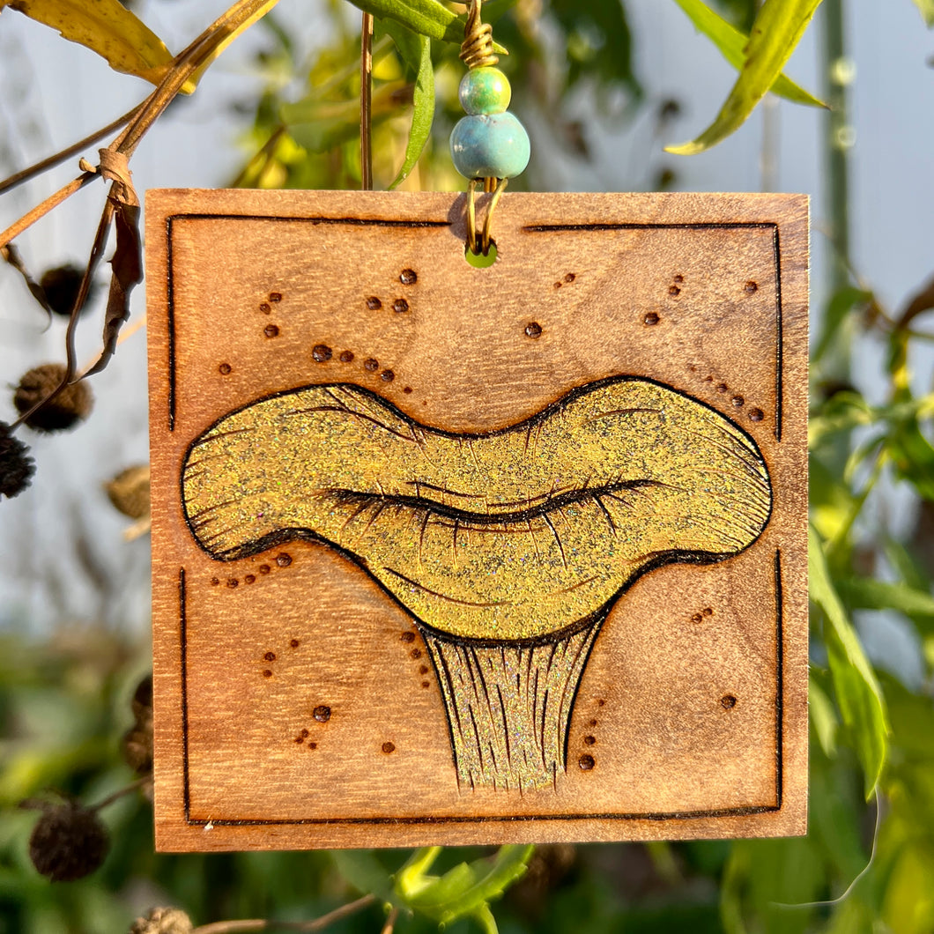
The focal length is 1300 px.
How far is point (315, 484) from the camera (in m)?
0.16
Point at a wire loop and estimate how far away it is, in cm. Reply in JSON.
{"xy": [487, 220], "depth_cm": 15.6}
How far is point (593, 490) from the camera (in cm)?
16.1
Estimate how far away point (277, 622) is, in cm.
15.9
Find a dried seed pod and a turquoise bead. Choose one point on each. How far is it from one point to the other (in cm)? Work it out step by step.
Dried seed pod: at (68, 842), depth ≈ 16.5 cm
Turquoise bead: at (489, 146), depth ≈ 15.5 cm
Gap across the image ≈ 10.1 cm
Depth gap = 16.5 − 15.5 = 1.0 cm
Total distance = √(gap across the image² + depth gap²) = √(10.1² + 1.0²) = 10.1 cm
